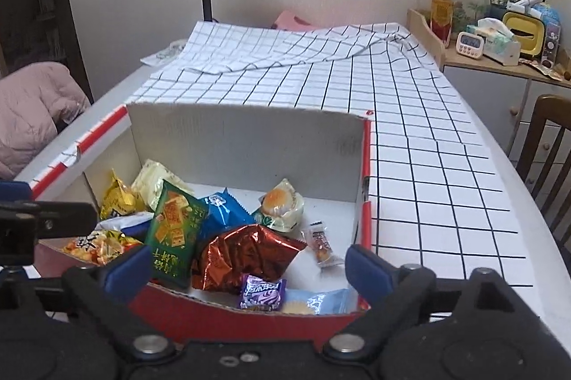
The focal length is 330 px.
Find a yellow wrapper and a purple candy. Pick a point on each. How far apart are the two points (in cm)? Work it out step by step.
Yellow wrapper: pixel (119, 200), depth ~ 33.2 cm
Purple candy: pixel (258, 295), depth ~ 24.1 cm
Gap across the image ~ 15.8 cm
Depth gap = 33.2 - 24.1 = 9.1 cm
Straight-line distance = sqrt(gap across the image**2 + depth gap**2) = sqrt(15.8**2 + 9.1**2) = 18.2 cm
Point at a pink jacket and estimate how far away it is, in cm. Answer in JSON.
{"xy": [5, 125], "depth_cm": 83.9}
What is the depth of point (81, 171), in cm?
30.6
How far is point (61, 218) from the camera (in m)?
0.140
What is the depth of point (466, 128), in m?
0.475
